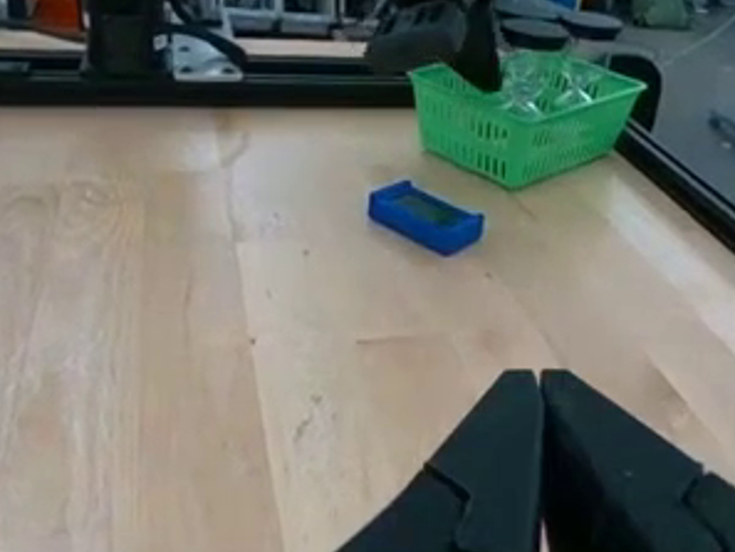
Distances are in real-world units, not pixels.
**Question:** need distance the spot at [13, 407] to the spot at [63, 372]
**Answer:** Approximately 2.5 cm.

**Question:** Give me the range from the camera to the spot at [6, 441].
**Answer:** 31.9 cm, roughly.

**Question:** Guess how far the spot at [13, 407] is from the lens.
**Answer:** Depth: 33.6 cm.

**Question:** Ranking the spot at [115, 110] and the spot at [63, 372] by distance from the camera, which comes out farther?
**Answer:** The spot at [115, 110] is more distant.

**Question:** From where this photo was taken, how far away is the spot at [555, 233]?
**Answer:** 49.3 cm or so.

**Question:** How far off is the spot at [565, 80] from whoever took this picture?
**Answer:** Roughly 59.4 cm.

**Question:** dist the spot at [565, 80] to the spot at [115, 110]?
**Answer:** My estimate is 33.2 cm.

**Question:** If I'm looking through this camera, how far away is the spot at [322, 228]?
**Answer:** Somewhere near 48.0 cm.

